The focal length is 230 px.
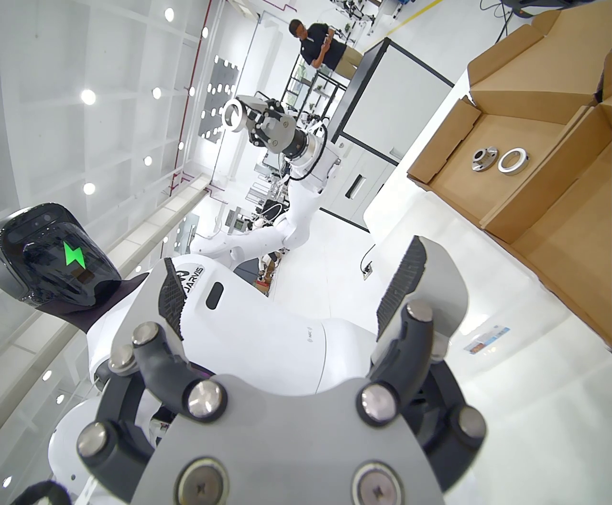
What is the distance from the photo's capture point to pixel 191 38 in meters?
5.359

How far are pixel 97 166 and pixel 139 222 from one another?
77.80 inches

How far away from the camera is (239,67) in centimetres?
600.7

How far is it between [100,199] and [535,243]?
651.2 cm

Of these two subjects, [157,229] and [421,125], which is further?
[157,229]

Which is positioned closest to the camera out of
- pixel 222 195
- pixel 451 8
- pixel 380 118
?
pixel 380 118

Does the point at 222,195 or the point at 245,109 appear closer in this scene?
the point at 245,109

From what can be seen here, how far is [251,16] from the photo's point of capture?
5.523 metres

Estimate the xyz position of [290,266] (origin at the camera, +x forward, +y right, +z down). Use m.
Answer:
(5.049, -0.078, 0.454)

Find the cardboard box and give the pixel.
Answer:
[568, 259]

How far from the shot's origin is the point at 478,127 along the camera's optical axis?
0.513 metres

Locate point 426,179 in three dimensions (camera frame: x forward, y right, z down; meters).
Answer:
(0.600, 0.357, -0.179)

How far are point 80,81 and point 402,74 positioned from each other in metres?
5.194

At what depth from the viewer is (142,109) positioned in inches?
194.85

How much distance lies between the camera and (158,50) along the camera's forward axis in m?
4.724

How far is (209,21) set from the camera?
5630 mm

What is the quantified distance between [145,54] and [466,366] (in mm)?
6689

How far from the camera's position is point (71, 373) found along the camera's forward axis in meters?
4.445

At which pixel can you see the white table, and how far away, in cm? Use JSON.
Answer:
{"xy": [516, 397], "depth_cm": 27.1}
